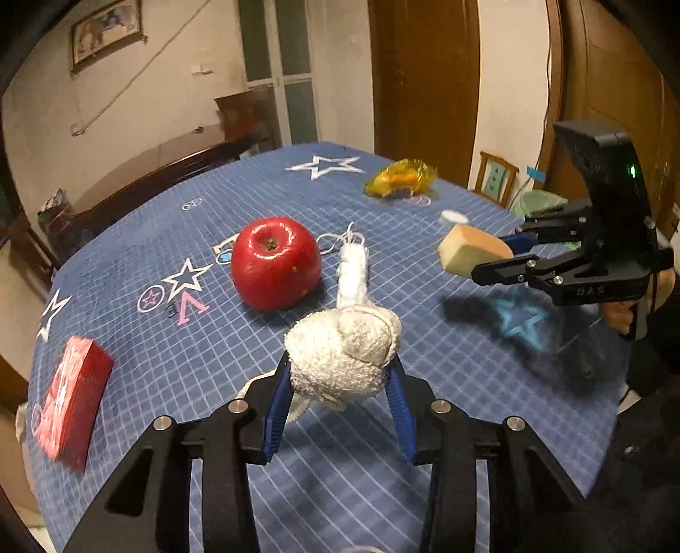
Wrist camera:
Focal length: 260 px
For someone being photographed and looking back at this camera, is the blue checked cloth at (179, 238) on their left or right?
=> right
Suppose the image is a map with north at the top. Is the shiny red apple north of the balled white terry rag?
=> yes
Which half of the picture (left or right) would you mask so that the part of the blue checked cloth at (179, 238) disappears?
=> left
